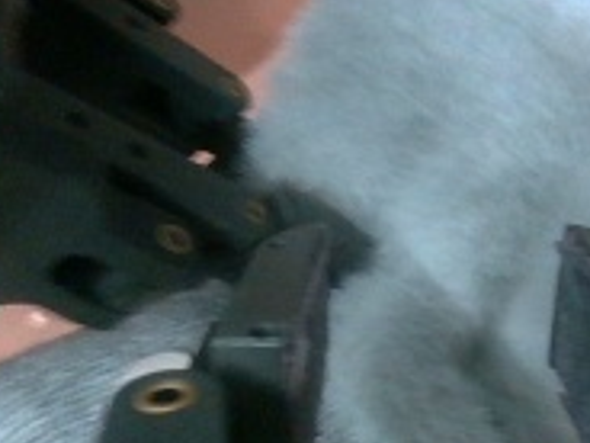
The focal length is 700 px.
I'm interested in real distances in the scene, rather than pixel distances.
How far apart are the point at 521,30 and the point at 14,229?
3.59 inches

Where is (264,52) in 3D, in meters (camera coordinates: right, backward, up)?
(-0.009, -0.237, 0.056)

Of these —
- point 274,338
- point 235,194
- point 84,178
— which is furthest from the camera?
point 235,194

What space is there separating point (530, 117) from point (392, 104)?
0.078 ft

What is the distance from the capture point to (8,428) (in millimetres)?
111

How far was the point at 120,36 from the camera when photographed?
13.0 centimetres

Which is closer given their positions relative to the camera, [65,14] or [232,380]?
[232,380]

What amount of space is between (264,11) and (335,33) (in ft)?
0.335

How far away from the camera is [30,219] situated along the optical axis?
3.75 inches

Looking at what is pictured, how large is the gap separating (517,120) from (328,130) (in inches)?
1.28

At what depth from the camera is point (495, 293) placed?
108 millimetres

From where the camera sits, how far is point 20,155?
0.294 ft

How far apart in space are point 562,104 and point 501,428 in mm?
57

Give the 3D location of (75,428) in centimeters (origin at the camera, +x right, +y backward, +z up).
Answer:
(-3.3, -11.0, -3.2)

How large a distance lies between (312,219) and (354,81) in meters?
0.026

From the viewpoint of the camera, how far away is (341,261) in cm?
11.8

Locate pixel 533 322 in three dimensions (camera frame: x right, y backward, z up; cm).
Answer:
(3.9, -10.9, -1.6)

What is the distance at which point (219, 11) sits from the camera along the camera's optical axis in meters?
0.217

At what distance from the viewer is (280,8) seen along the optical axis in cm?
22.9

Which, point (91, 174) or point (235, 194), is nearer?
point (91, 174)

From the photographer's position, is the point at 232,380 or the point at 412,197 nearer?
the point at 232,380

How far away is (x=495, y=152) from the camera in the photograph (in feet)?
0.375

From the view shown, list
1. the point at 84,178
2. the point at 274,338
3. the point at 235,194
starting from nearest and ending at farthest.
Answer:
the point at 274,338
the point at 84,178
the point at 235,194
